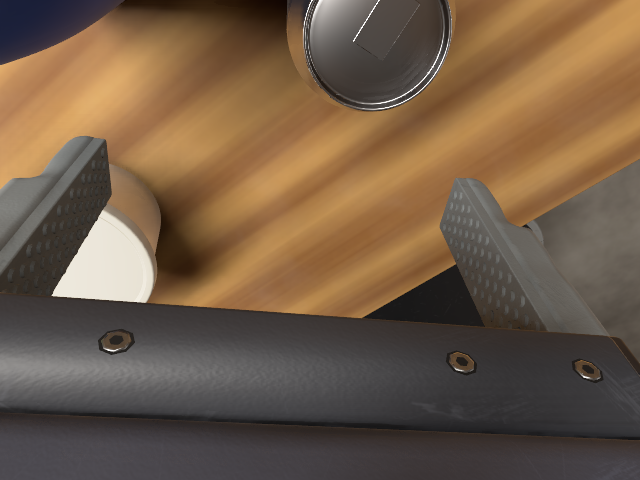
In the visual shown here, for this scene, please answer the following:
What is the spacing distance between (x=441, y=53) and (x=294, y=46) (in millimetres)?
57

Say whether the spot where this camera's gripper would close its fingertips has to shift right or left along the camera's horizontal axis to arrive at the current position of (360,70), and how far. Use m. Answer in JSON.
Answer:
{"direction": "right", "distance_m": 0.027}

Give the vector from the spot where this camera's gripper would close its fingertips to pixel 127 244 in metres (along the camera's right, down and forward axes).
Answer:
(-0.107, 0.021, 0.141)

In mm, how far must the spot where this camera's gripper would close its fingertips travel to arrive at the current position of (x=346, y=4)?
73

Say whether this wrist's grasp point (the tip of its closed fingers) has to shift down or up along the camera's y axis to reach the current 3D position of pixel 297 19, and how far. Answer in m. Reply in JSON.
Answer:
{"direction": "up", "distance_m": 0.066}

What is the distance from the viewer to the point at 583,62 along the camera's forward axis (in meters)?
0.323

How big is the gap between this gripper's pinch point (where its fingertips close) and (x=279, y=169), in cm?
19.6

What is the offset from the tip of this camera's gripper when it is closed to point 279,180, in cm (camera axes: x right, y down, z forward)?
(-1.8, -2.6, 19.8)

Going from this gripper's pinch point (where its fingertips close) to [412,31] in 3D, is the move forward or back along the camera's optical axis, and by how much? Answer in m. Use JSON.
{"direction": "forward", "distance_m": 0.024}

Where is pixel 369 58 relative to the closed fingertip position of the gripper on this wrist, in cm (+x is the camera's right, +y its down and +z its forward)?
(3.1, -5.2, 2.9)

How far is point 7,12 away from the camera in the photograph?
0.461 ft

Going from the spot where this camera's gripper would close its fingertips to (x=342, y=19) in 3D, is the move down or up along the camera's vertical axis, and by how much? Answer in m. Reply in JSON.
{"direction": "up", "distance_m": 0.064}

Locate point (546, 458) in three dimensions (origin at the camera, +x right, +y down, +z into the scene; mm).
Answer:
(29, 28, 62)

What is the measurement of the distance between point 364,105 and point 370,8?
0.119ft

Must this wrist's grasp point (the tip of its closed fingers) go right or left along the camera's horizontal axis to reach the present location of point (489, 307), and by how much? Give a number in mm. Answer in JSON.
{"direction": "right", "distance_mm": 57}

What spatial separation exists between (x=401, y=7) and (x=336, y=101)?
0.135 ft

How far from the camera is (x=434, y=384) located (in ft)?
0.232

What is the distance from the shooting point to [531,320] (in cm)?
11.1

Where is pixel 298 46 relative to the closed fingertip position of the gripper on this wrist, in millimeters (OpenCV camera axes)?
(3, -57, 30)

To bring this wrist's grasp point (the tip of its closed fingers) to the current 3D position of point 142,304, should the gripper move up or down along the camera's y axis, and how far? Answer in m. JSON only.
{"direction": "down", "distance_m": 0.028}
